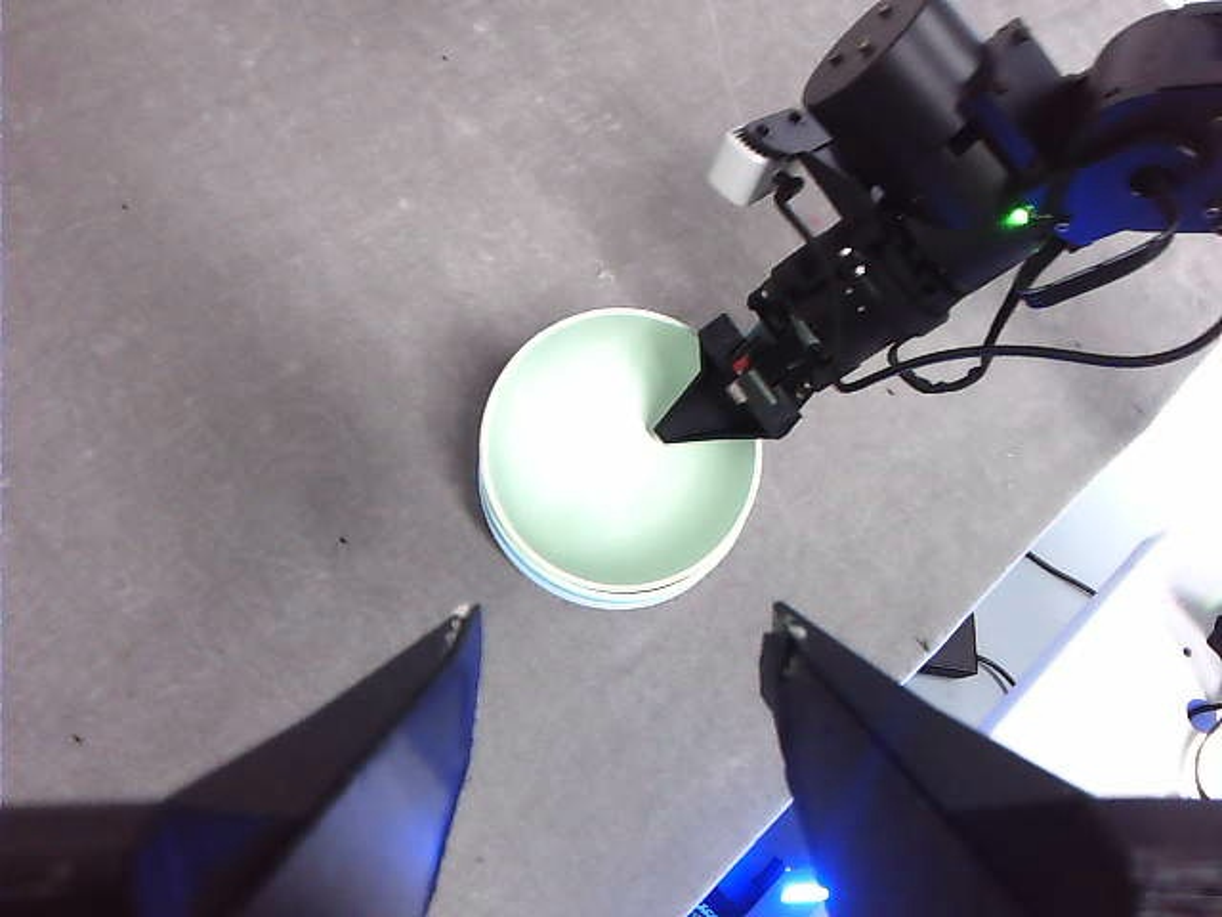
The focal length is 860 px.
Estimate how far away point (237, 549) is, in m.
0.448
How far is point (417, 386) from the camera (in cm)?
50.4
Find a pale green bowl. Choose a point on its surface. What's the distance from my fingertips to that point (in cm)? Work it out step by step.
Where the fingertips would meet: pixel (624, 634), depth ≈ 13.3 cm
Pale green bowl: pixel (608, 507), depth ≈ 43.1 cm
Forward = object depth − fingertip depth = 43.1 − 13.3 = 29.8 cm
Right of the fingertips ≈ -0.8 cm
Down from the fingertips ≈ -0.3 cm
Distance = √(forward² + right² + down²) = √(29.8² + (-0.8)² + (-0.3)²) = 29.8 cm
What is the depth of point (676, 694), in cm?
46.7
